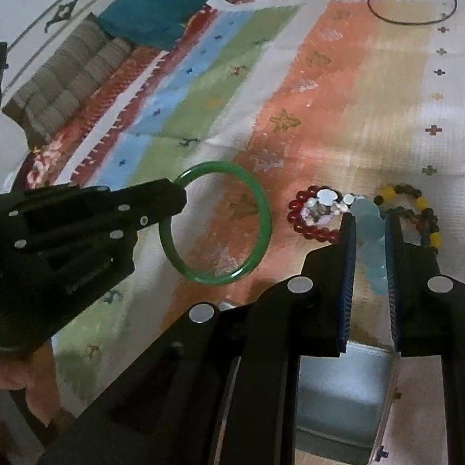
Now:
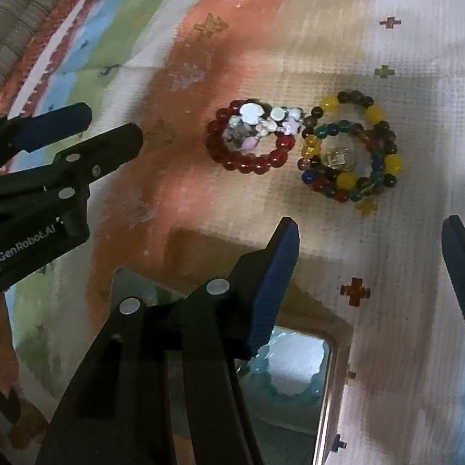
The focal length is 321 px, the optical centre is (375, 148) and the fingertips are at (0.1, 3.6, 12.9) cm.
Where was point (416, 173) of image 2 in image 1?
[452, 247]
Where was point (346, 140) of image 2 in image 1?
[400, 221]
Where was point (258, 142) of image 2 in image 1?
[331, 219]
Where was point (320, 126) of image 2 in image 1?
[381, 210]
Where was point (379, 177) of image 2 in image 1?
[425, 249]
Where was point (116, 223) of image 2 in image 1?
[200, 270]
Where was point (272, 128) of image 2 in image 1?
[344, 210]
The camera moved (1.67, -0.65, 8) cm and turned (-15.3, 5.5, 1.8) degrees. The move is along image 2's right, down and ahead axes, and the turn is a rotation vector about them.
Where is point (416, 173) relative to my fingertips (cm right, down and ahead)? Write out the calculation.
In image 1: (452, 247)
Lens distortion: too large to triangulate
Depth by eye ≈ 22.2 cm
Right of the camera = (x − centre x) × depth / focal length = (416 − 375) × 22.2 / 321 = 2.8 cm
Down from the camera = (y − centre y) × depth / focal length = (173 − 148) × 22.2 / 321 = 1.7 cm
Offset = (right, down, depth) − fingertips = (2.8, 1.7, 22.2) − (0.1, 3.6, 12.9) = (2.7, -1.9, 9.3) cm
Between the fingers? no
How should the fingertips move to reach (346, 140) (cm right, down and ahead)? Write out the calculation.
In image 1: (400, 221)
Lens distortion: small
With the camera's turn undone = (400, 221) rotated by (15.3, -5.5, -1.8) degrees = (370, 134)
Disparity in x = 370 − 346 = 24 px
Pixels from centre = 370 − 375 = -5 px
Depth = (focal length × move right − pixels from centre × move ahead) / disparity = (321 × 1.67 − (-5) × 8) / 24 = (536.07 − (-40)) / 24 = 576.07 / 24 = 24.0 cm
Right of the camera = (x − centre x) × depth / focal length = (346 − 375) × 24.0 / 321 = -2.2 cm
Down from the camera = (y − centre y) × depth / focal length = (140 − 148) × 24.0 / 321 = -0.6 cm
Offset = (right, down, depth) − fingertips = (-2.2, -0.6, 24.0) − (0.1, 3.6, 12.9) = (-2.3, -4.2, 11.1) cm
Between the fingers? no
